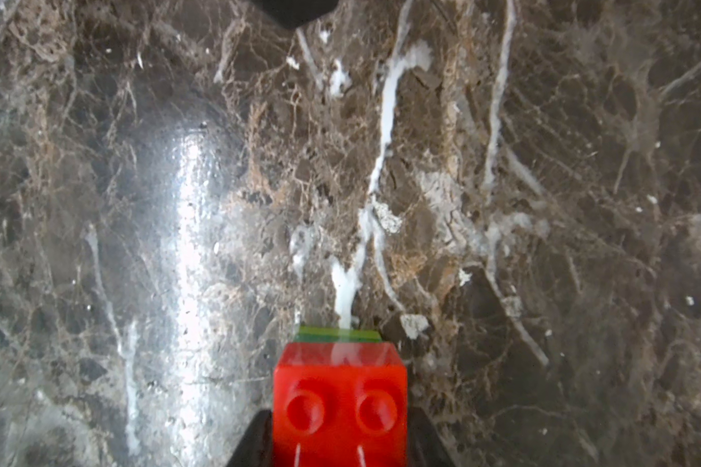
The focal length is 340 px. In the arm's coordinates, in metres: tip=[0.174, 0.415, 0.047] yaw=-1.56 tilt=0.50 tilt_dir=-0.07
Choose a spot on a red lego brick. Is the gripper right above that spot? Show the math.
Red lego brick: at (340, 383)
Where the gripper would land: (342, 427)
Offset right in the picture ≈ -0.002 m
Offset up in the picture ≈ 0.017 m
Picture right, in the arm's axes = (cos(yaw), sin(yaw)) = (cos(-1.56), sin(-1.56)) = (0.011, -1.000)
Picture up, in the arm's axes = (-sin(yaw), cos(yaw)) = (1.000, 0.011)
Move = offset right × picture right + offset up × picture up = -0.002 × (0.011, -1.000) + 0.017 × (1.000, 0.011) = (0.017, 0.002) m
Target = tip + move = (0.174, 0.415) + (0.017, 0.002) = (0.191, 0.417) m
Length of the move = √(0.017² + 0.002²) = 0.017 m
Lined up (within 0.02 m)? 0.017 < 0.02, so yes
